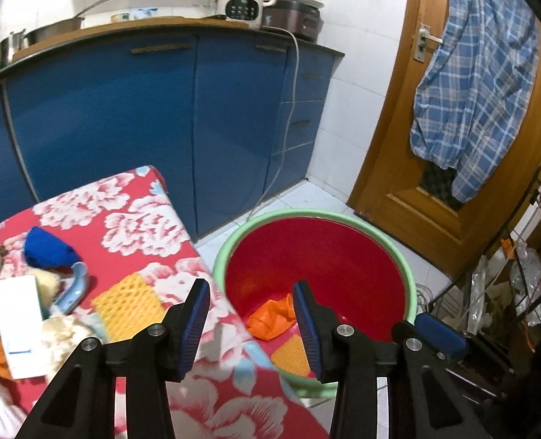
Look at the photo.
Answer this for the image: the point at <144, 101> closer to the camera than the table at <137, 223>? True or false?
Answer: false
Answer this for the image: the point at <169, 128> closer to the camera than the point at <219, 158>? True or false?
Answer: true
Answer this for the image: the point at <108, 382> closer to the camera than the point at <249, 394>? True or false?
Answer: true
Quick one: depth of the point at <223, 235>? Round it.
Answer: 97 centimeters
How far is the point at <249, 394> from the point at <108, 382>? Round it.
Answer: 13 centimeters
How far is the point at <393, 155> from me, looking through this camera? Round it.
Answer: 94 centimeters
